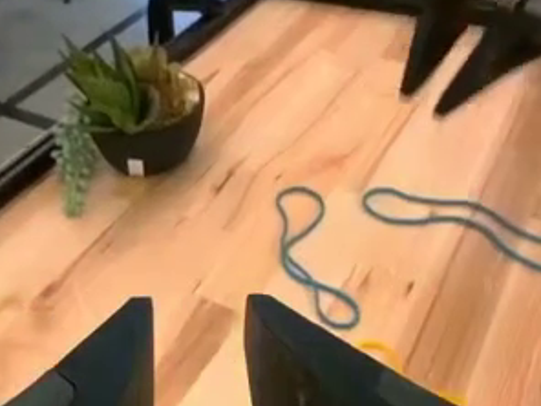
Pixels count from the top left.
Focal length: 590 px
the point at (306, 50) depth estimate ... 26.1 inches.
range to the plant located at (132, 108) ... 17.0 inches.
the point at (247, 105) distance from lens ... 22.8 inches.
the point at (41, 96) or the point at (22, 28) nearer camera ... The point at (41, 96).
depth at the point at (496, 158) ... 20.4 inches.
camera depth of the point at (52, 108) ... 86.7 inches.
